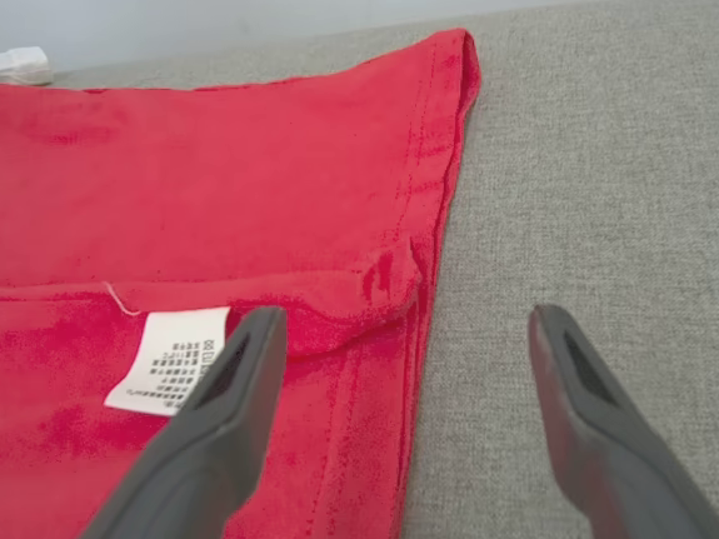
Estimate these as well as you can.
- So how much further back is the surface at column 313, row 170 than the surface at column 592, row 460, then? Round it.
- about 0.15 m
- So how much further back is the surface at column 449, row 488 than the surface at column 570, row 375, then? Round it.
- about 0.06 m
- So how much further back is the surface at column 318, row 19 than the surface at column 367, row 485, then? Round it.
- about 0.30 m
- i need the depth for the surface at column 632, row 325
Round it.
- about 0.15 m
